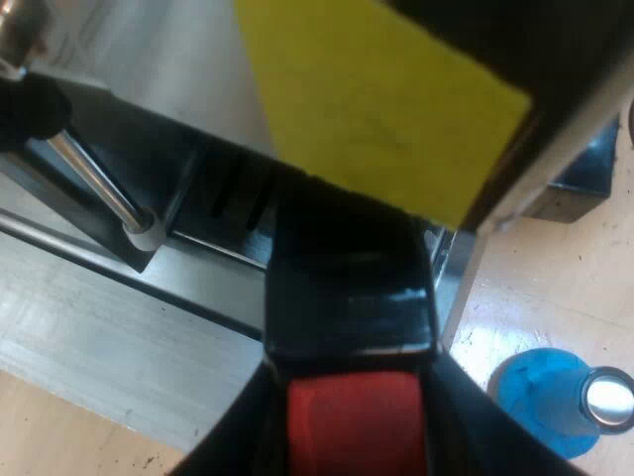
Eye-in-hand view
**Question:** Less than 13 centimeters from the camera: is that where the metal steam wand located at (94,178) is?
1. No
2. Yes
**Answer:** 1. No

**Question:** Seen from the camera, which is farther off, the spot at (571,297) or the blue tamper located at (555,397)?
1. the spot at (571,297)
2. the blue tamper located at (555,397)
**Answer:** 1. the spot at (571,297)

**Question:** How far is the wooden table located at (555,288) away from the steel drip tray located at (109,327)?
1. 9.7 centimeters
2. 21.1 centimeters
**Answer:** 2. 21.1 centimeters

